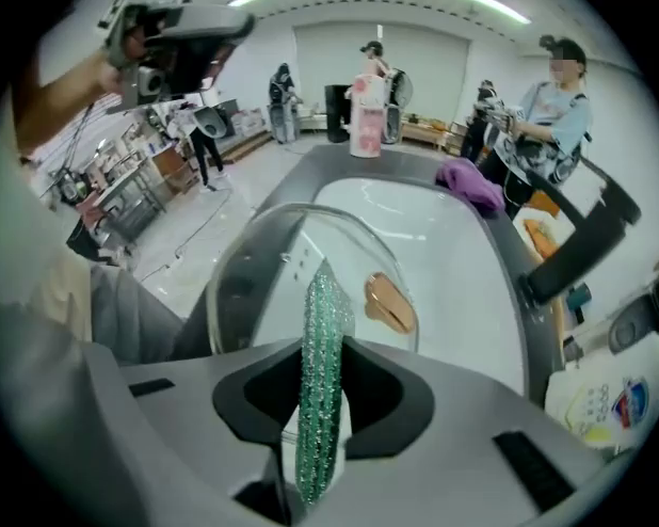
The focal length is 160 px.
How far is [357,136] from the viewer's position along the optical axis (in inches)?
11.94

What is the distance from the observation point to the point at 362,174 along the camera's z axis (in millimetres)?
302

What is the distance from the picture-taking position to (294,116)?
2736 mm

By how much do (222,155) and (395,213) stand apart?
3.564 metres

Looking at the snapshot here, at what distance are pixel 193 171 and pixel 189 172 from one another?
13.4 centimetres

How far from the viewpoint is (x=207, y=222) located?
1468mm

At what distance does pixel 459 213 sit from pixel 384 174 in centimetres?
16.8

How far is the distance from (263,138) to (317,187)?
411.2 cm

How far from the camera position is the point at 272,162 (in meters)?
2.240

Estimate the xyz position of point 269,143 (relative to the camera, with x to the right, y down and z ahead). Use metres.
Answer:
(-1.350, -2.683, 2.960)

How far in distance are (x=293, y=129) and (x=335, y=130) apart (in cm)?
97.4

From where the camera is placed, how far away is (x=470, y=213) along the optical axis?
234 mm

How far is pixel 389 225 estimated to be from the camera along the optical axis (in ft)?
0.869

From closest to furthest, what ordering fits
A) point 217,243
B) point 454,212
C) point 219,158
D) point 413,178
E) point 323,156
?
point 454,212, point 413,178, point 323,156, point 217,243, point 219,158

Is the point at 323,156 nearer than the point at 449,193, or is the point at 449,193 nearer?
the point at 449,193

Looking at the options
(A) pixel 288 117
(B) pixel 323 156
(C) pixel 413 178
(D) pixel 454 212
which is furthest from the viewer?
(A) pixel 288 117

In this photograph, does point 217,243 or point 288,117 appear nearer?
point 217,243

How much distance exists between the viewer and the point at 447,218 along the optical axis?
0.804ft

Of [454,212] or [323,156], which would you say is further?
[323,156]

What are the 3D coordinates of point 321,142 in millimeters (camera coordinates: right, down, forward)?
(-159, -2437, 2766)

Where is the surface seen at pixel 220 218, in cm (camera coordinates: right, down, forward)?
(-117.2, -48.1, 149.1)

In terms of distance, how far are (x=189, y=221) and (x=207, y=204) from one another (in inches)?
12.69

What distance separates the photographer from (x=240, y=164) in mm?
2316
